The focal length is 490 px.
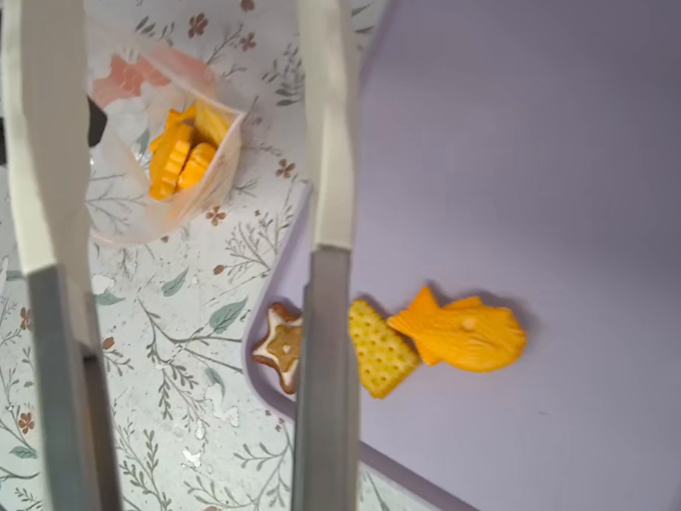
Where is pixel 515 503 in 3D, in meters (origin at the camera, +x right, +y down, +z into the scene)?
(0.085, 0.120, 0.278)

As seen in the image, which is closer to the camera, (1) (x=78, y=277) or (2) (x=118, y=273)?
(1) (x=78, y=277)

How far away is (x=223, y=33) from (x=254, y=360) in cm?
22.1

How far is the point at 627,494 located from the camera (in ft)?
0.90

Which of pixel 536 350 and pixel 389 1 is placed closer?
pixel 536 350

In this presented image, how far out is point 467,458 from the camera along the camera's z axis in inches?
11.21

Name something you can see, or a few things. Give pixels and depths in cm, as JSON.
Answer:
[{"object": "lavender tray", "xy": [613, 133], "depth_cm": 30.4}, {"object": "square cracker", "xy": [382, 350], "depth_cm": 29.0}, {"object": "fish", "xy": [462, 333], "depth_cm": 27.9}, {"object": "brown star", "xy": [278, 344], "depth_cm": 29.2}]

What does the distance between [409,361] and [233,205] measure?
14.7cm

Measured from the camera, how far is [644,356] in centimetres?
28.3

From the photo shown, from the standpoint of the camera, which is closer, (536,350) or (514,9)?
(536,350)

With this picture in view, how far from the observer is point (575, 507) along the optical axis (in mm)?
275

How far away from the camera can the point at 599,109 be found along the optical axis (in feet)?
1.01

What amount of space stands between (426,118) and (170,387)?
227 mm

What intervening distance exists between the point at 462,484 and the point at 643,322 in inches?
4.49

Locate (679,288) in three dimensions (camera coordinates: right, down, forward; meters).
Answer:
(0.154, 0.017, 0.287)

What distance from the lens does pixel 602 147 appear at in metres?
0.30

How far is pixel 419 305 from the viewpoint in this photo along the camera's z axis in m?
0.29

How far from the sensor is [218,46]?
35.8cm
